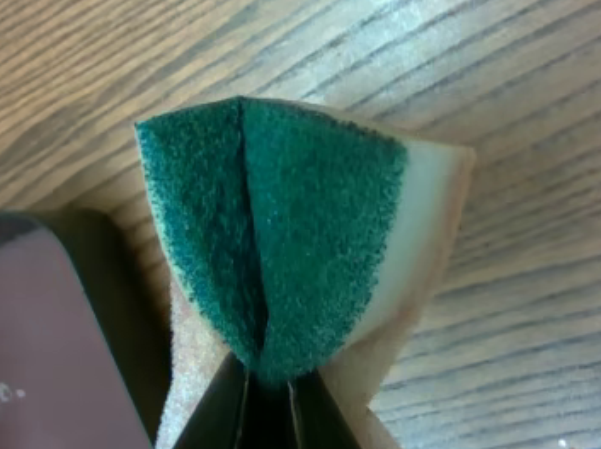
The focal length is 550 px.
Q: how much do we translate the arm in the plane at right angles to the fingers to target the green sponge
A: Approximately 2mm to the right and 35mm up.
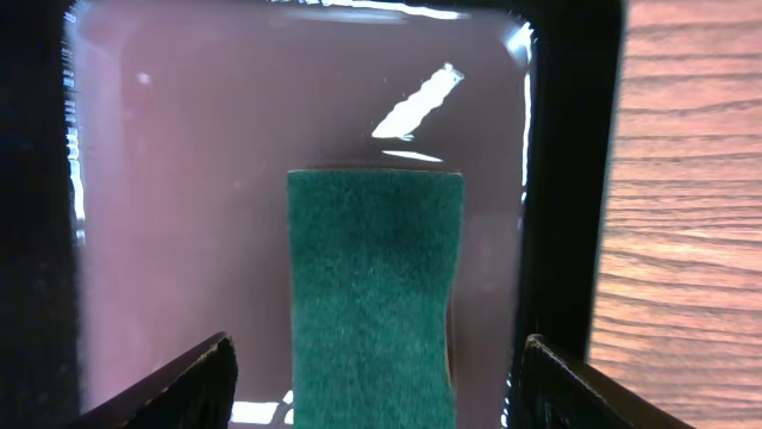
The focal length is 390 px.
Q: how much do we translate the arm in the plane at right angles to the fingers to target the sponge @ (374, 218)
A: Approximately 1mm to the left and 20mm up.
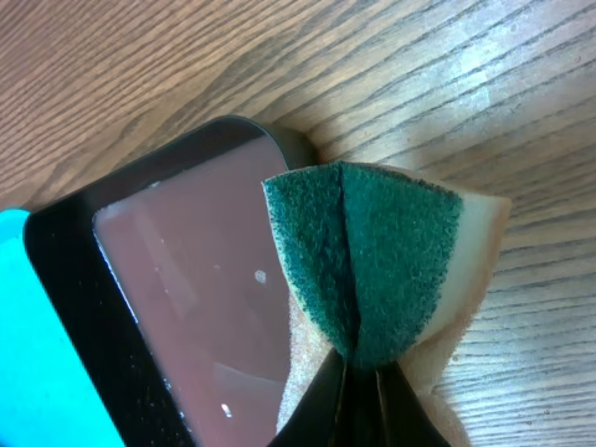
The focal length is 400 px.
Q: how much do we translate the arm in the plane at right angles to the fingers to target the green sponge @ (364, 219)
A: Approximately 1mm to the right and 37mm up.
